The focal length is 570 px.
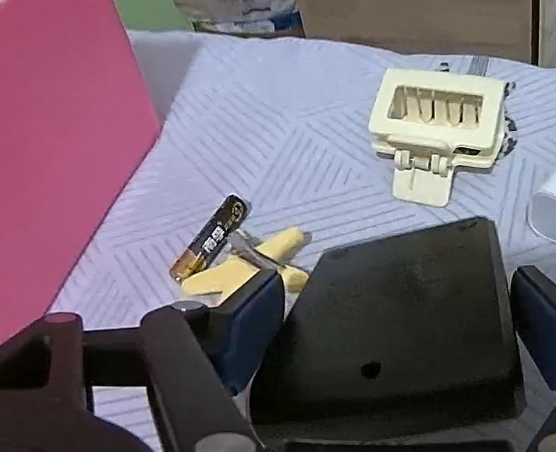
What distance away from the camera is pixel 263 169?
0.26 metres

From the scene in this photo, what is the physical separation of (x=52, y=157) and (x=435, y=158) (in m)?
0.16

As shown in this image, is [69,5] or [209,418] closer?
[209,418]

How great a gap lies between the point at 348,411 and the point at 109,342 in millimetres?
42

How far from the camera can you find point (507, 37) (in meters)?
0.95

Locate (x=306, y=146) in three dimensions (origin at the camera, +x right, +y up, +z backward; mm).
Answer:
(13, 36, -262)

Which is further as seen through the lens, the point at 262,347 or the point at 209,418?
the point at 262,347

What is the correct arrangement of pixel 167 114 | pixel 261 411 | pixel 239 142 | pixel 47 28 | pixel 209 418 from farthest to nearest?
pixel 167 114
pixel 239 142
pixel 47 28
pixel 261 411
pixel 209 418

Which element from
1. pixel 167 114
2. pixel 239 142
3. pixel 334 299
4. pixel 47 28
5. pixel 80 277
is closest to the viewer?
pixel 334 299

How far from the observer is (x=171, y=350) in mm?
87

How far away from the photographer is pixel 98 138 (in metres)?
0.25

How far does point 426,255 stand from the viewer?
5.17 inches

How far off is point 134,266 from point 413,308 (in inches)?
5.98

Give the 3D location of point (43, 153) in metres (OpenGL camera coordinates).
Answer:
(-0.098, 0.027, -0.224)

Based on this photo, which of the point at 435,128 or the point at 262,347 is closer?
the point at 262,347

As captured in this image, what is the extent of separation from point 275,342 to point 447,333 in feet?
0.12

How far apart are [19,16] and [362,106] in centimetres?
16.3

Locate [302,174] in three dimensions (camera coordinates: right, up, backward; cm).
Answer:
(1.0, 2.2, -25.1)

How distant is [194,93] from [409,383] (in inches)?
9.77

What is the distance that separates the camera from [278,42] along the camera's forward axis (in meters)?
0.33

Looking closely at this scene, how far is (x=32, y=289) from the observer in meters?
0.23

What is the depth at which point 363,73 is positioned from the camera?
29.2cm

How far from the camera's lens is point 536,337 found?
0.333 ft
